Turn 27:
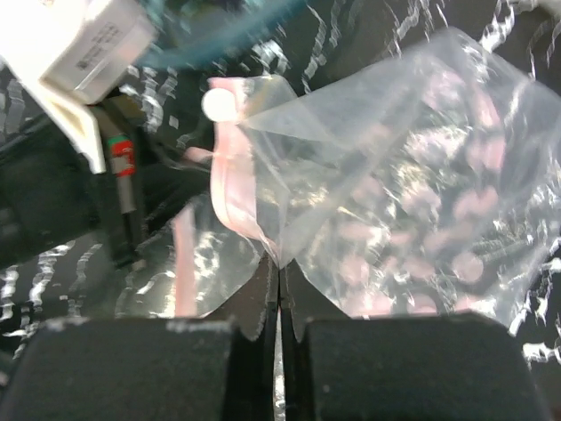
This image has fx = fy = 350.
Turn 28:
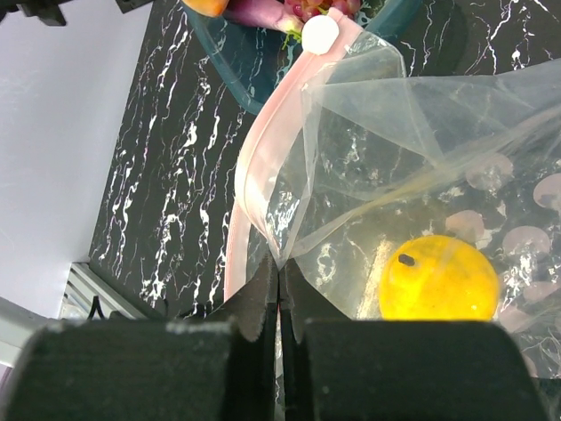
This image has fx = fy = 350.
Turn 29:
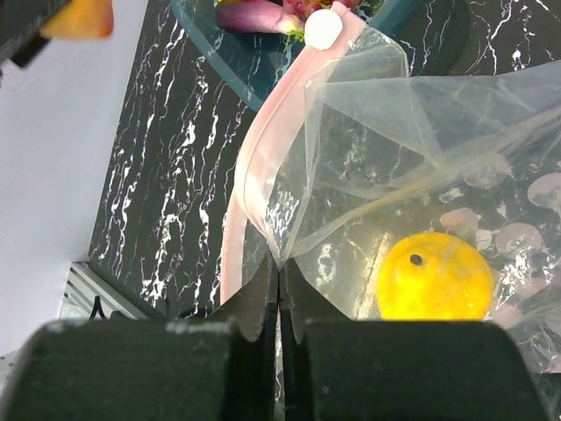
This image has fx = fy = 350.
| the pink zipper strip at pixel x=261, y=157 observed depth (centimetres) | 15.2 |
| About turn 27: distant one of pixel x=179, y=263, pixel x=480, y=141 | pixel x=179, y=263 |
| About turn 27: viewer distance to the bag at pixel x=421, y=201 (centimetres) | 29.5 |
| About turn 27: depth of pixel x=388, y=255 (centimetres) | 29.5 |
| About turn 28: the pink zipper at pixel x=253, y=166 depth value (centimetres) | 15.2 |
